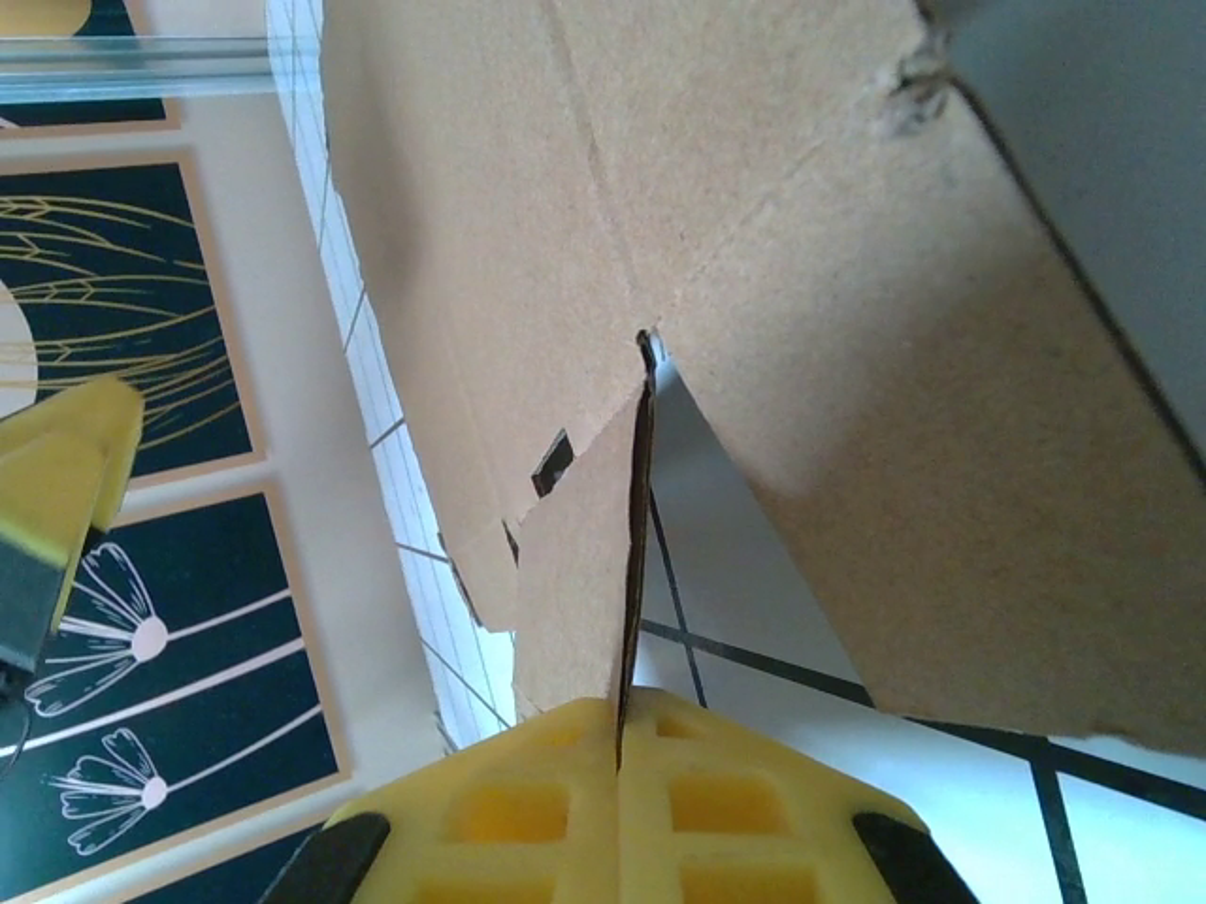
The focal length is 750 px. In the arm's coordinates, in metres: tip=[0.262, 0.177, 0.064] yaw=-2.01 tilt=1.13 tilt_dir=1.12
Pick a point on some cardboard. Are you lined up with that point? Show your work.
Cardboard: pixel (571, 177)
Spot straight below the gripper: (913, 619)
Gap right in the picture ≈ -0.116 m
Gap up in the picture ≈ 0.054 m
Picture right, in the arm's axes = (cos(yaw), sin(yaw)) = (cos(-2.01), sin(-2.01)) = (-0.425, -0.905)
Picture up, in the arm's axes = (-sin(yaw), cos(yaw)) = (0.905, -0.425)
Move = gap right × picture right + gap up × picture up = -0.116 × (-0.425, -0.905) + 0.054 × (0.905, -0.425) = (0.098, 0.082) m
New position = tip + move = (0.262, 0.177) + (0.098, 0.082) = (0.360, 0.259) m
Length of the move = √(0.098² + 0.082²) = 0.128 m
Lined up (within 0.02 m)? 0.128 ≥ 0.02, so no
